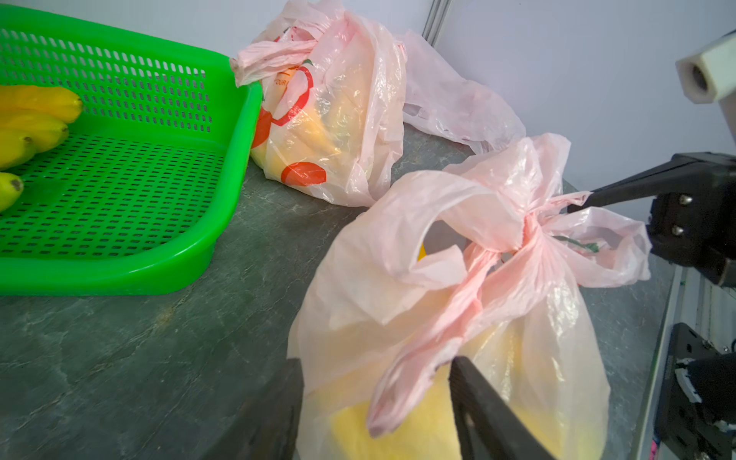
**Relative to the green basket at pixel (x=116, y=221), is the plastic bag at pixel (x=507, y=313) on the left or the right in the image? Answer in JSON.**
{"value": "right"}

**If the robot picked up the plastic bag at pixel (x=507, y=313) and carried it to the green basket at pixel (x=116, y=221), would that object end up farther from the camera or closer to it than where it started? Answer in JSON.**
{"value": "farther"}

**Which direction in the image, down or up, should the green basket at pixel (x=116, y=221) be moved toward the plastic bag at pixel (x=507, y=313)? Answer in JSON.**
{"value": "down"}

